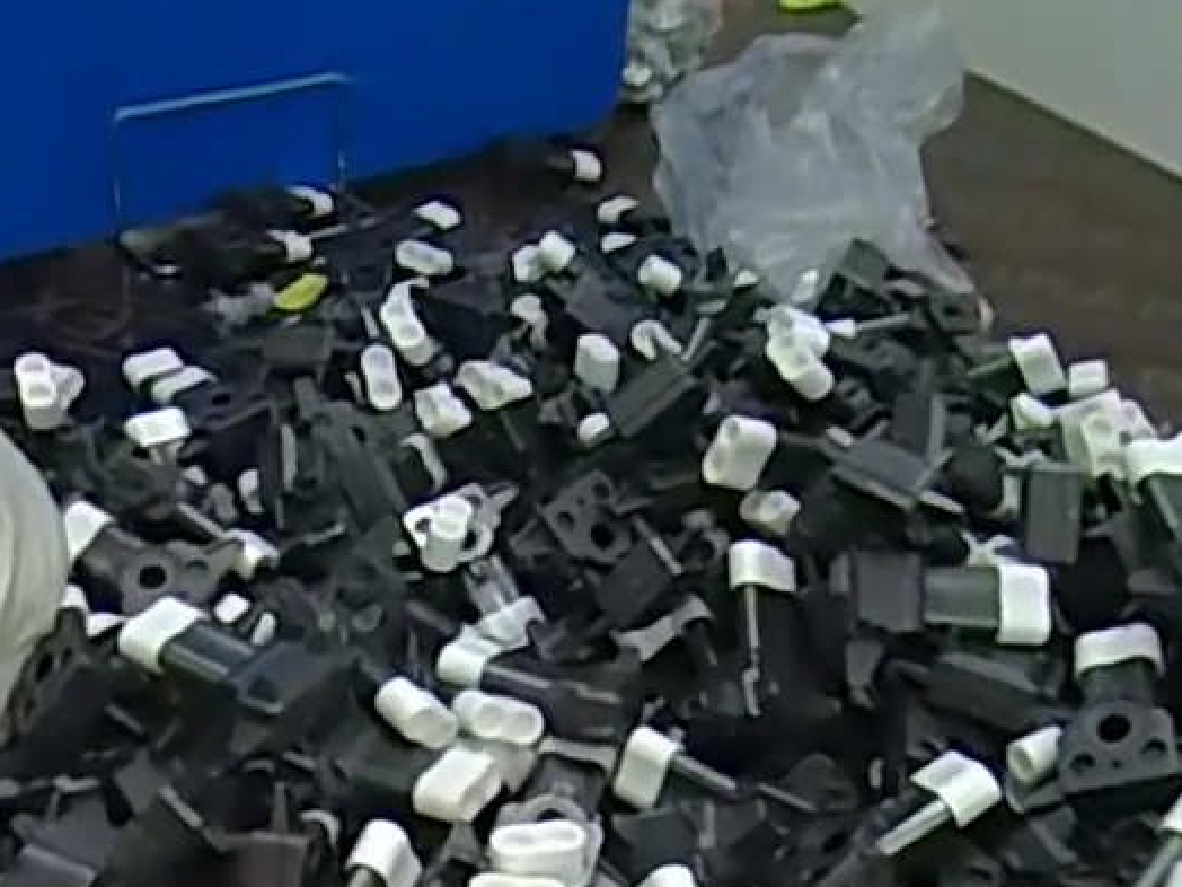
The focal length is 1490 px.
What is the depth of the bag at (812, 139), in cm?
69.5
